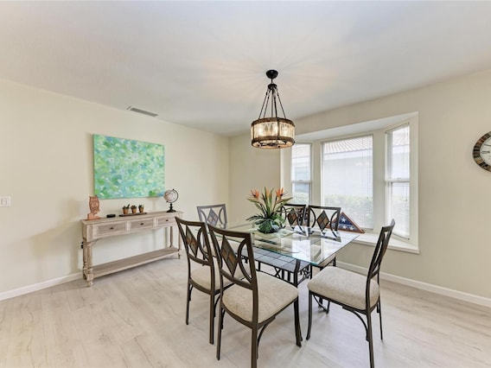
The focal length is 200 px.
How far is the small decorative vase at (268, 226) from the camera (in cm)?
238.5
